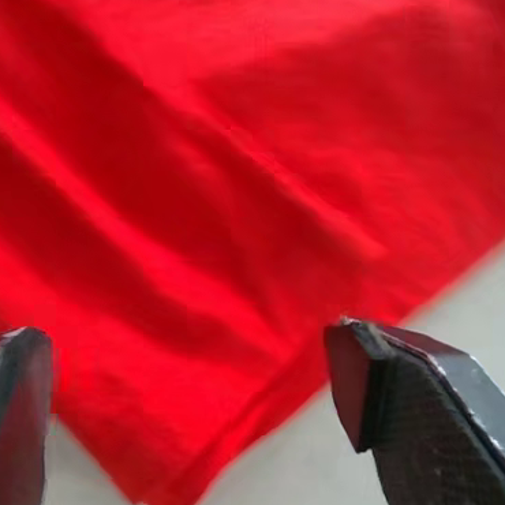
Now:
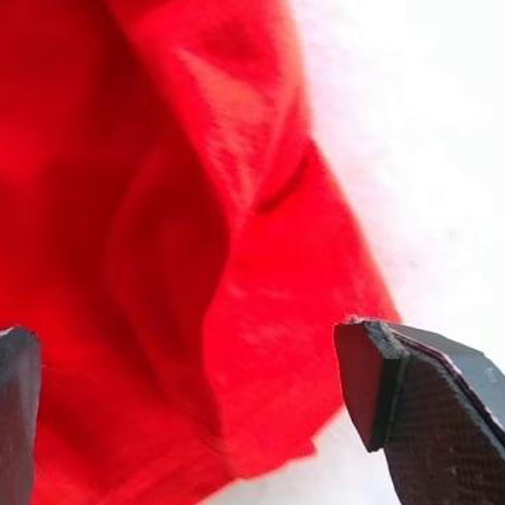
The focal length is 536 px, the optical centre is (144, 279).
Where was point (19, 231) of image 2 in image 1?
[199, 179]
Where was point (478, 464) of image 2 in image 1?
on the gripper
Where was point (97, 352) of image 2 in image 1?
[274, 268]
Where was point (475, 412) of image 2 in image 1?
on the gripper
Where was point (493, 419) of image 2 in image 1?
on the gripper
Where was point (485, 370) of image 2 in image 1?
on the gripper
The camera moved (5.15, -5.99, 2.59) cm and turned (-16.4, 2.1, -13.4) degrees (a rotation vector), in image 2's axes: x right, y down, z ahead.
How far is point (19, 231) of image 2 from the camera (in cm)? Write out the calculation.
Same point in image 1: (199, 179)
Lens distortion: small
Without the rotation = (199, 179) rotated by (16.4, -2.1, 13.4) degrees = (226, 24)
Parallax in x = 226 - 19 = 207 px
Pixels from centre = 226 - 144 = 82 px
Depth = (focal length * move right - pixels from centre * move ahead) / parallax = (536 * 5.15 - 82 * 2.59) / 207 = (2760.4 - 212.38) / 207 = 2548.02 / 207 = 12.3 cm
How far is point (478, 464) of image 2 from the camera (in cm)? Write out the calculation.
Same point in image 1: it moves with the camera, so can't triangulate
Depth ≈ 6.5 cm
